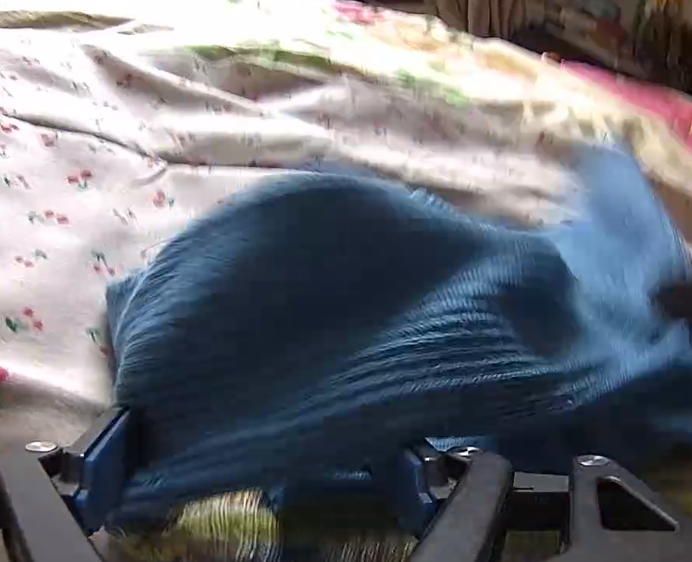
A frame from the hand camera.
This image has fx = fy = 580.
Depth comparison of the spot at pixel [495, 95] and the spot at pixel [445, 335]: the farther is the spot at pixel [495, 95].
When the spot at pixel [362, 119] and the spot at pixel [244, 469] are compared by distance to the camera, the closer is the spot at pixel [244, 469].
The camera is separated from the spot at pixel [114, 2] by 659 millimetres.
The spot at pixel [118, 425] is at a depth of 117 millimetres.
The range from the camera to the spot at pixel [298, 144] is 349 millimetres.
